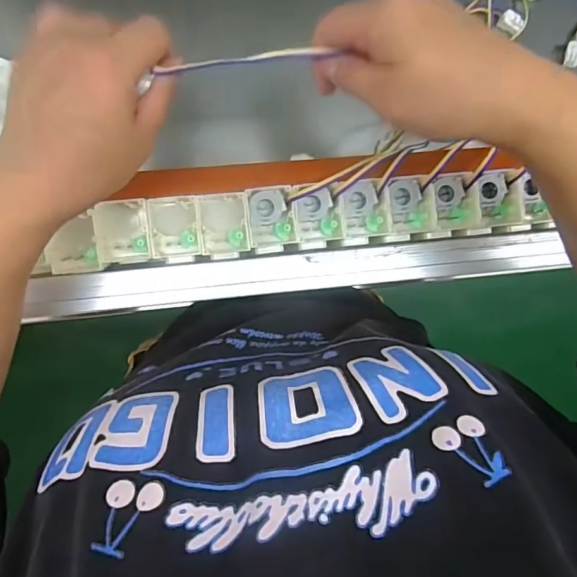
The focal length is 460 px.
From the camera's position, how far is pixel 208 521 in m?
0.194

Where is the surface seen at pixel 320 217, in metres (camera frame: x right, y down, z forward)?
(0.024, -0.054, 0.345)

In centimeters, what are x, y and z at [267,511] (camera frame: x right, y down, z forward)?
(-0.9, 9.0, 19.1)

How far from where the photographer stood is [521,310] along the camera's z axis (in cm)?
120.9

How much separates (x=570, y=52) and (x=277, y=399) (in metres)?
0.514

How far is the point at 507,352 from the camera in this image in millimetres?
1261

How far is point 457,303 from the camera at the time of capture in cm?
126.3

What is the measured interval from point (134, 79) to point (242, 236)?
142mm

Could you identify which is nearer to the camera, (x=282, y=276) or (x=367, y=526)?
(x=367, y=526)

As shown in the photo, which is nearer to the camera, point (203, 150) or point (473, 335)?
point (203, 150)

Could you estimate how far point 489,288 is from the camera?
1.216m

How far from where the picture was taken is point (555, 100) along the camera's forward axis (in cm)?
20.8

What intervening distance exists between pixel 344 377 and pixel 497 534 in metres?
0.091

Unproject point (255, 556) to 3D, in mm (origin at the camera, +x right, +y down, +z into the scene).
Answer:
(-13, 101, 180)

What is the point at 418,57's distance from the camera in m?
0.201

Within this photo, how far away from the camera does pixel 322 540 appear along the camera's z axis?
187mm

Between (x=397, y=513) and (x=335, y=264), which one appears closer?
(x=397, y=513)

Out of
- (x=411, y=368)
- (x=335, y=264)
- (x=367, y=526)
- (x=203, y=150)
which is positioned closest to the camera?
(x=367, y=526)

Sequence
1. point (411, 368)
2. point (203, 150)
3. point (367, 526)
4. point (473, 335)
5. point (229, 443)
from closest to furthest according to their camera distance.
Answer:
1. point (367, 526)
2. point (229, 443)
3. point (411, 368)
4. point (203, 150)
5. point (473, 335)

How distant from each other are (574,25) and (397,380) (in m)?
0.507

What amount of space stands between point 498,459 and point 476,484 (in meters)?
0.015

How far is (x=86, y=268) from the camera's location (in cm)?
32.8

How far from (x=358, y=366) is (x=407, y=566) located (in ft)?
0.307
